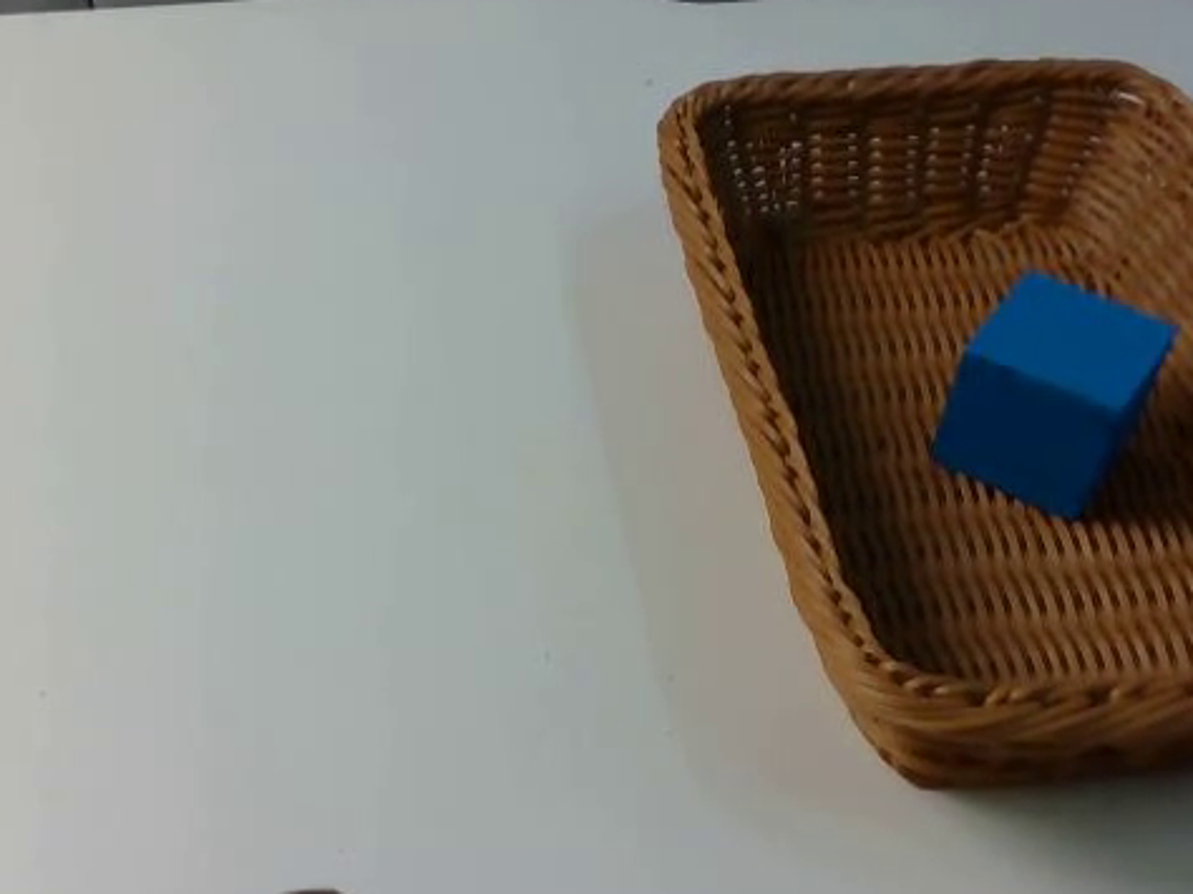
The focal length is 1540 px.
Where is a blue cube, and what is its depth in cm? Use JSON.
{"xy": [1058, 368], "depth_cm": 49.4}
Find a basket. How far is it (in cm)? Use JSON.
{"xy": [862, 212], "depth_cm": 63.2}
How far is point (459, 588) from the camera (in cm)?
52.2
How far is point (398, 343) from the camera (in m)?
0.603
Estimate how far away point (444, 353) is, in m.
0.597
